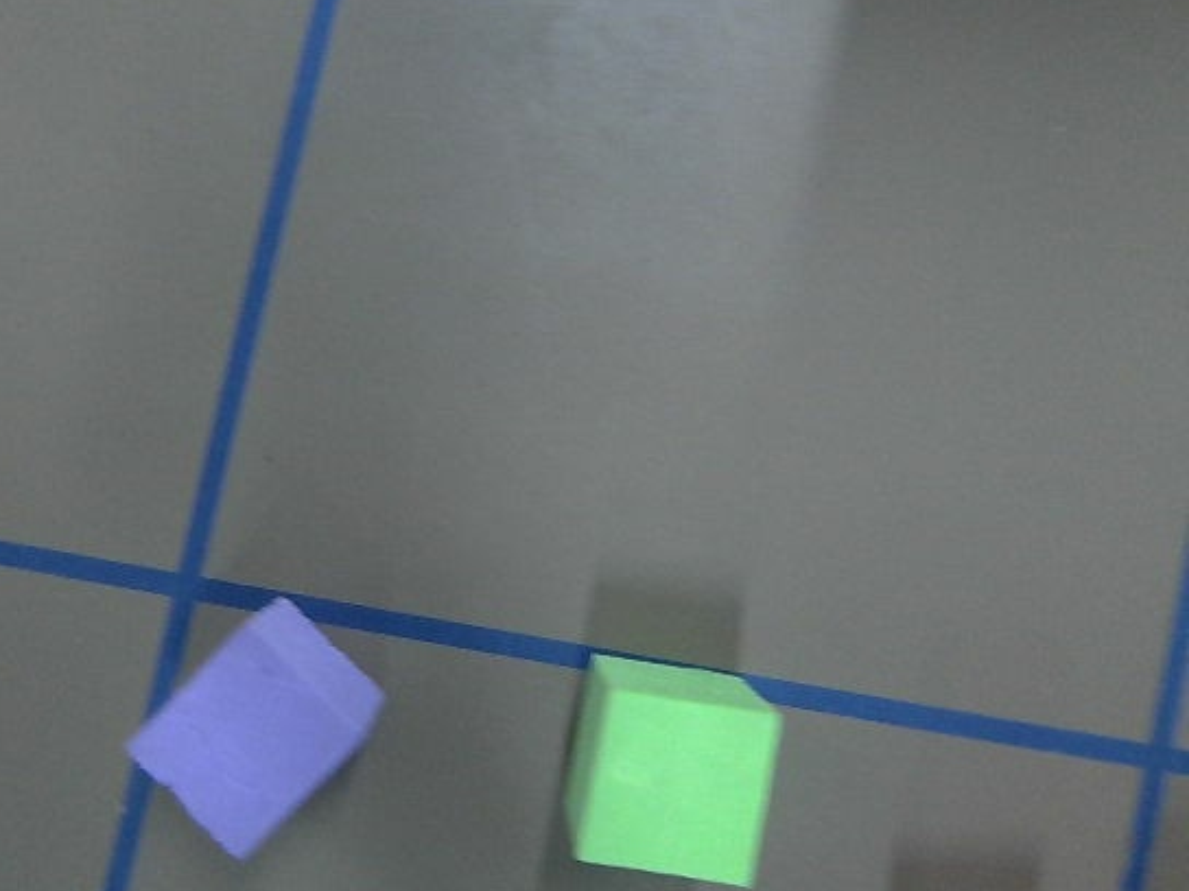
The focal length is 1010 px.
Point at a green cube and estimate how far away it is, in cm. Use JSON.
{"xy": [676, 743], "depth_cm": 34.8}
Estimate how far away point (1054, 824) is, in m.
0.403
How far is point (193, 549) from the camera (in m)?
0.411
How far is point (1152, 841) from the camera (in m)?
0.403
